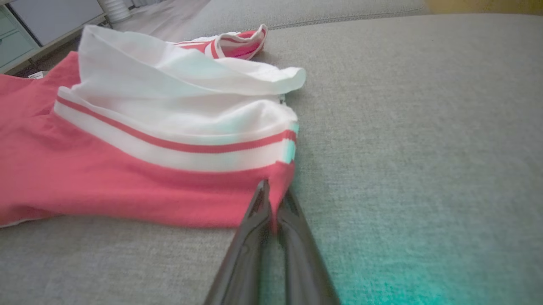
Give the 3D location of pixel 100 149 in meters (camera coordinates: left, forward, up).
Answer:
(0.095, 0.114, 0.011)

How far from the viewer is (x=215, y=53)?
14.5 centimetres

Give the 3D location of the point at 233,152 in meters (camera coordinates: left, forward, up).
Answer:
(0.019, 0.100, 0.008)

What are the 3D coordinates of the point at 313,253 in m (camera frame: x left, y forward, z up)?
(-0.013, 0.065, -0.026)

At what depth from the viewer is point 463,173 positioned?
0.305 ft

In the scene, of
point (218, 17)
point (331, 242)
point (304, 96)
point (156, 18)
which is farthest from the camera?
point (156, 18)

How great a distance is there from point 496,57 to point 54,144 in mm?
315

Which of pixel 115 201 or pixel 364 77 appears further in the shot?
pixel 364 77

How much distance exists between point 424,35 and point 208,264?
0.848 feet

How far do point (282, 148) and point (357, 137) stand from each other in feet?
0.151

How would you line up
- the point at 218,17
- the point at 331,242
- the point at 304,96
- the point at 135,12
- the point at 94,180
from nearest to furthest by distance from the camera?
the point at 331,242, the point at 94,180, the point at 304,96, the point at 218,17, the point at 135,12

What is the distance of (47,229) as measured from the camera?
10.5 cm

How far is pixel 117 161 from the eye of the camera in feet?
0.356

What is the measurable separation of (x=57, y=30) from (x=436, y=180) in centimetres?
277.9

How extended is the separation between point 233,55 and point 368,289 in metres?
0.175

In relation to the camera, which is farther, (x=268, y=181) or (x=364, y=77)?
(x=364, y=77)

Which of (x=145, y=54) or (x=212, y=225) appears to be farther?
(x=145, y=54)

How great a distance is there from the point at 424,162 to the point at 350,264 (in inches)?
2.45

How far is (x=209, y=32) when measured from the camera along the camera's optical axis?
17.10 inches

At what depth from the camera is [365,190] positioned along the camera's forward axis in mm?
94

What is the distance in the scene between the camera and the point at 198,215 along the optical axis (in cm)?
9.4

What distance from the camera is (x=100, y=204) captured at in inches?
3.82

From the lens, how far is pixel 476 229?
0.079 m
